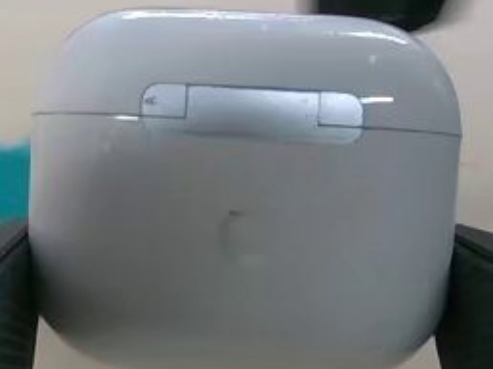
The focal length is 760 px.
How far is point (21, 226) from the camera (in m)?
0.098
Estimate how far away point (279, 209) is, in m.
0.086
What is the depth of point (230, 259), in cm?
8.7
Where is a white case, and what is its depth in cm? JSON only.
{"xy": [245, 173], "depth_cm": 8.6}
